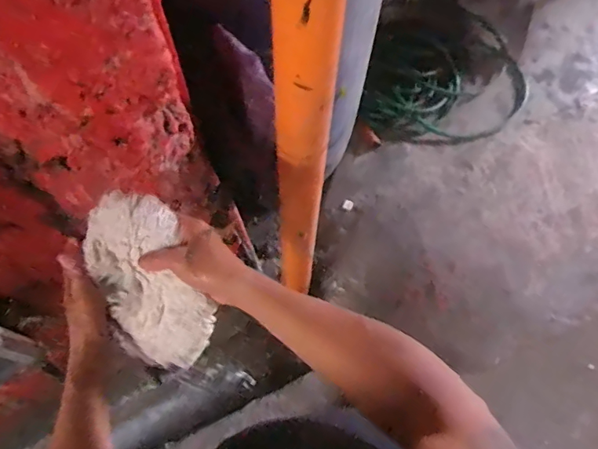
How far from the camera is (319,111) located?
62.1cm

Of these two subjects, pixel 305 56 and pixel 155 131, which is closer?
pixel 305 56

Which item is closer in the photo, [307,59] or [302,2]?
[302,2]

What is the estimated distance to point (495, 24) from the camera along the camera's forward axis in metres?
1.672

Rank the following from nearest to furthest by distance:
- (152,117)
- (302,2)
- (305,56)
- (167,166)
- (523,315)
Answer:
(302,2), (305,56), (152,117), (167,166), (523,315)

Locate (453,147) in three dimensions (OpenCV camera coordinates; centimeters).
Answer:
(51.3, -25.3, 154.3)

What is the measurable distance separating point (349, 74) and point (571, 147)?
914 mm

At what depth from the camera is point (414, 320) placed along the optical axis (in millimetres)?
1455

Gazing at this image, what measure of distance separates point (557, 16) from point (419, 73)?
1.837ft

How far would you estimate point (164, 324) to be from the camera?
0.573 m

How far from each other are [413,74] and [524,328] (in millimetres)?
926

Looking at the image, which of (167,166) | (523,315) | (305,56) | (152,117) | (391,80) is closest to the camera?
(305,56)

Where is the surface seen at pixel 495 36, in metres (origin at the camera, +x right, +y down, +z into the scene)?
(0.705, -0.674, 1.672)

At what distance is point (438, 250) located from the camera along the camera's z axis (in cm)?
145.3

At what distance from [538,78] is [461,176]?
483 millimetres

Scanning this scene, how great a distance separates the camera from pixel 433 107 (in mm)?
1608

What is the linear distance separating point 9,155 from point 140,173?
0.584 ft

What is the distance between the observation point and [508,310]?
1.430m

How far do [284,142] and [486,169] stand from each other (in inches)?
39.70

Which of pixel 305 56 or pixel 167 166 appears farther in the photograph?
pixel 167 166

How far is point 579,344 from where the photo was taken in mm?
1380

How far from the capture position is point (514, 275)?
1.458m

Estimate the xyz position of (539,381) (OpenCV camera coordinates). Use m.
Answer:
(0.710, 0.462, 1.377)
